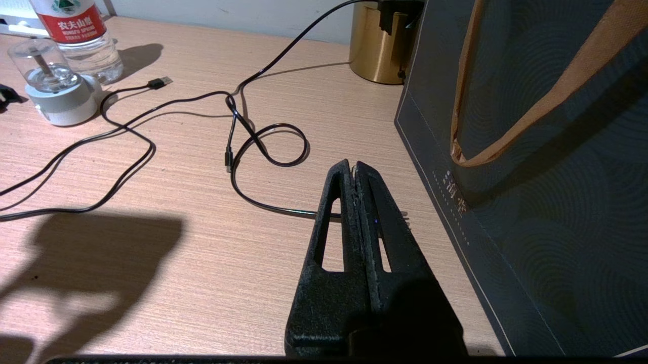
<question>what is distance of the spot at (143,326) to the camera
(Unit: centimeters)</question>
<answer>26.3</answer>
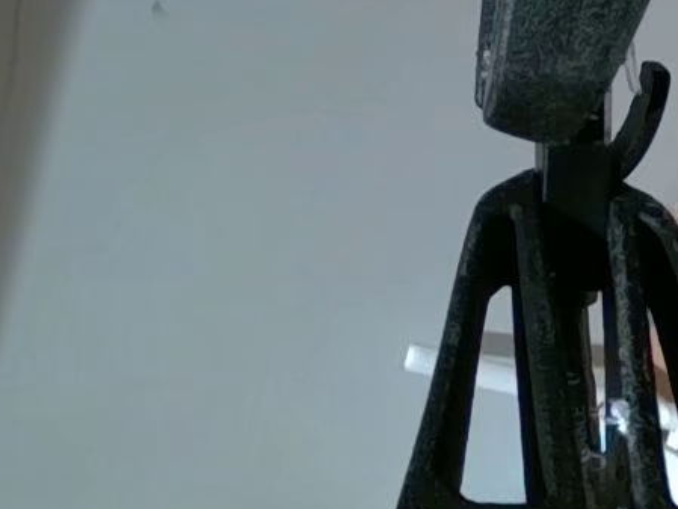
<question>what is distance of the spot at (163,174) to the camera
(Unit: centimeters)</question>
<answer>45.6</answer>
